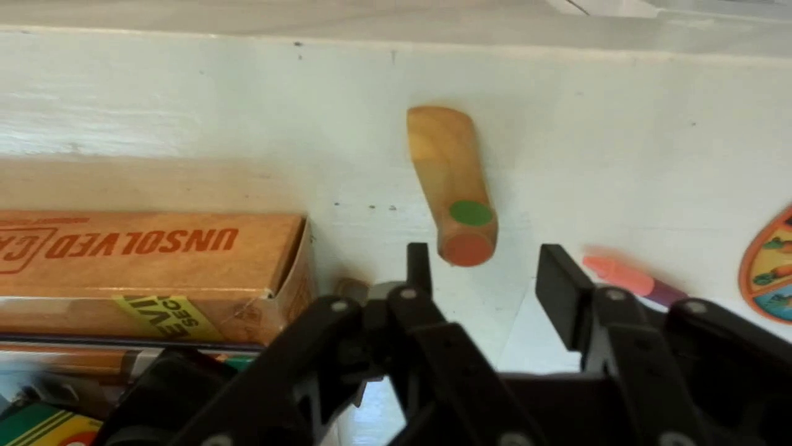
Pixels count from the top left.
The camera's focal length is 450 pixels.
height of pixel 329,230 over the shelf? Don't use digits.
zero centimetres
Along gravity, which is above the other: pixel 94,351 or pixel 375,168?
pixel 94,351
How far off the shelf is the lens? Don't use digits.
seventeen centimetres
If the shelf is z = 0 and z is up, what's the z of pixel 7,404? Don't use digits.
six centimetres
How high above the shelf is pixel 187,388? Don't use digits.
seven centimetres
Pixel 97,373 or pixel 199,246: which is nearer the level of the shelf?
pixel 199,246
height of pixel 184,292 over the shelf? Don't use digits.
five centimetres
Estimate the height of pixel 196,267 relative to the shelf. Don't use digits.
four centimetres
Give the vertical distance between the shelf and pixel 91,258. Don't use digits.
four centimetres
